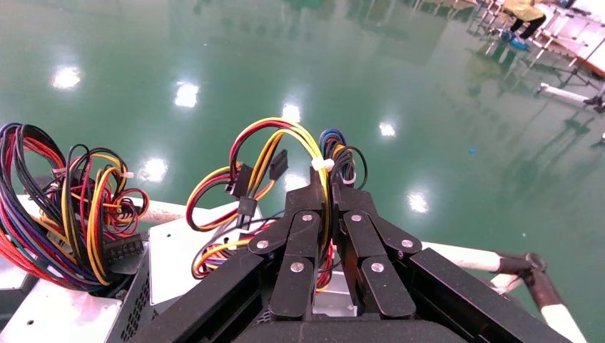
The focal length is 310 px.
At what distance from the camera does the spot at (35,265) appear? -> About 0.19 m.
What's the spatial distance between the spot at (310,254) and the spot at (35,265)? -> About 0.20 m.
Could you work out the distance between the spot at (75,96) and the spot at (104,172)? -> About 2.13 m.
Is the camera more than 4 m away from the spot at (156,174)? -> No.
Taking the spot at (104,172) as the closer one, how much farther is the spot at (493,216)? -> About 1.87 m.
